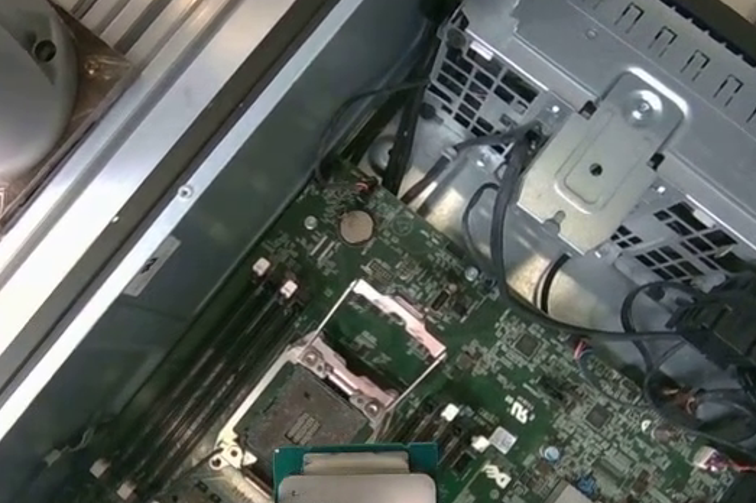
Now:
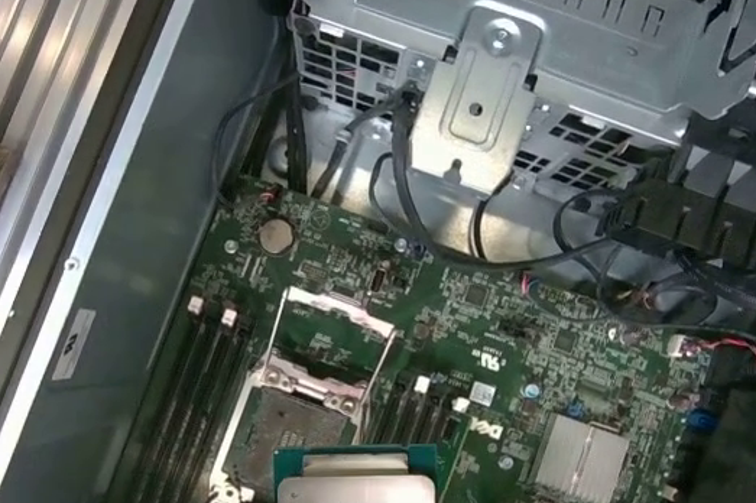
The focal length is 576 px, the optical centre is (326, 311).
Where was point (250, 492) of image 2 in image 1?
[253, 458]
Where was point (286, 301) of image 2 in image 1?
[351, 291]
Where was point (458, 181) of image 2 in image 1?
[557, 232]
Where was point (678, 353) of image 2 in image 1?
[703, 465]
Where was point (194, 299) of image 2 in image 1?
[261, 261]
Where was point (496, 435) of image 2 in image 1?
[502, 484]
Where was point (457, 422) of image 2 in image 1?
[471, 459]
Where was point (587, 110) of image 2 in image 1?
[702, 205]
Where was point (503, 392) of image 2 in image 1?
[523, 445]
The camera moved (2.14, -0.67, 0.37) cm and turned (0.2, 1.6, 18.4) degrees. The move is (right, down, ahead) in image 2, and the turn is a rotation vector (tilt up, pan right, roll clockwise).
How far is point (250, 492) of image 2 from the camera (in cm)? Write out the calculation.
Match in image 1: (253, 458)
Lens distortion: small
With the camera's turn undone = (253, 458) rotated by (-0.2, -1.6, -18.4) degrees = (288, 479)
Shift in x = 288 − 250 = 38 px
Pixels from centre = 288 − 326 = -38 px
Depth = (focal length × move right − pixels from centre × move ahead) / shift = (576 × 2.14 − (-38) × 0.37) / 38 = (1232.64 − (-14.06)) / 38 = 1246.7 / 38 = 32.8 cm
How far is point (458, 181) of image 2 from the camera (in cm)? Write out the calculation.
Match in image 1: (557, 232)
Lens distortion: small
With the camera's turn undone = (557, 232) rotated by (-0.2, -1.6, -18.4) degrees = (503, 169)
Shift in x = 503 − 458 = 45 px
Pixels from centre = 503 − 326 = 177 px
Depth = (focal length × move right − pixels from centre × move ahead) / shift = (576 × 2.14 − 177 × 0.37) / 45 = (1232.64 − 65.49) / 45 = 1167.15 / 45 = 25.9 cm
